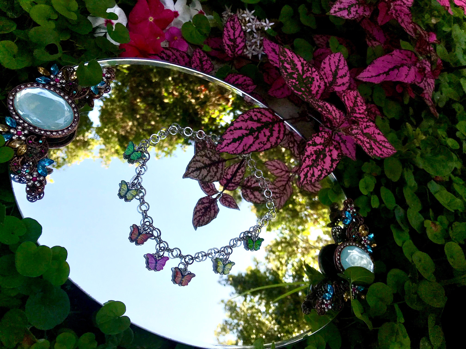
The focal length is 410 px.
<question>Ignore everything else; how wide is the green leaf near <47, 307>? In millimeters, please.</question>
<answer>19 mm</answer>
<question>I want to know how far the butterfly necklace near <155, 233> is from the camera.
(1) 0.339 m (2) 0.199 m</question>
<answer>2</answer>
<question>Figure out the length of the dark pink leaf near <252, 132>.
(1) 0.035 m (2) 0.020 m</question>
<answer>1</answer>
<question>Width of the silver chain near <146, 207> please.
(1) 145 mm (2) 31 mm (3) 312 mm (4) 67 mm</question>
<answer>4</answer>
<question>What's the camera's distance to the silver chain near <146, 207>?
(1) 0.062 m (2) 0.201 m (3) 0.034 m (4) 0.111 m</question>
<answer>2</answer>
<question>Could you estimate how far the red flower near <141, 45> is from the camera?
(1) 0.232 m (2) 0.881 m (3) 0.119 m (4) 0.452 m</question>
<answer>1</answer>
